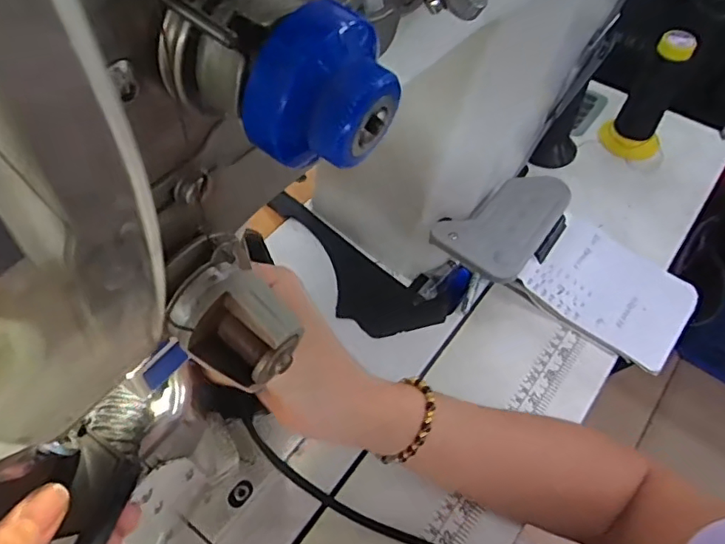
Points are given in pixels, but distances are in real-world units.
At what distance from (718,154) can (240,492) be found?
2.177ft

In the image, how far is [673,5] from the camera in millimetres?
613

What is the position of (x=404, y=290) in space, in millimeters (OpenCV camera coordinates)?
(37, 17, 492)

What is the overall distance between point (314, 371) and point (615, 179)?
47.4 centimetres

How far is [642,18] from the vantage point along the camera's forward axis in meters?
0.658

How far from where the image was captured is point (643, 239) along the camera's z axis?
589mm

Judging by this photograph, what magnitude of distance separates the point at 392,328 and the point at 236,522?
0.629ft

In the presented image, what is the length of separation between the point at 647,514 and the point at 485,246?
0.662 feet

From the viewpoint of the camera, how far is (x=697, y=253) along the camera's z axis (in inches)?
25.36

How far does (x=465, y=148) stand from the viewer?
0.366m

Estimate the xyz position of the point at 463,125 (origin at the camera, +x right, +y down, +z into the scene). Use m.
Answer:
(0.062, -0.091, 0.342)

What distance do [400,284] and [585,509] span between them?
23.1 cm

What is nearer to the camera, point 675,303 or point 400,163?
point 400,163

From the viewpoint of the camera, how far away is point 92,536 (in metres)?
0.201

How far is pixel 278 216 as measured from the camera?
1.695 ft

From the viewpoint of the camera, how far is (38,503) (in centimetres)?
19.9

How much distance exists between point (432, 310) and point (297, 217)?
0.152 meters

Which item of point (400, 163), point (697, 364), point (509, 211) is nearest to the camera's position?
point (400, 163)

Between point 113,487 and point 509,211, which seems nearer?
point 113,487

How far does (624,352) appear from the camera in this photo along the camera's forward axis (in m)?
0.468

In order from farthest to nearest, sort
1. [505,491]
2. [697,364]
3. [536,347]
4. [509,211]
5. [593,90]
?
[697,364] → [593,90] → [536,347] → [509,211] → [505,491]

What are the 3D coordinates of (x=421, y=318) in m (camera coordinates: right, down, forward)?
(0.051, 0.040, 0.477)

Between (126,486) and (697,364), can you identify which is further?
(697,364)
